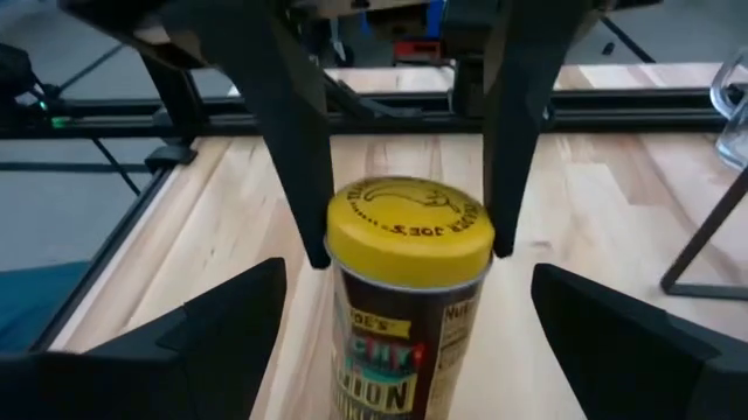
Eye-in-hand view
Distance between end-effector fingertips and the yellow lid near (x=409, y=226)?
A. 6 cm
B. 3 cm
C. 11 cm
D. 2 cm
D.
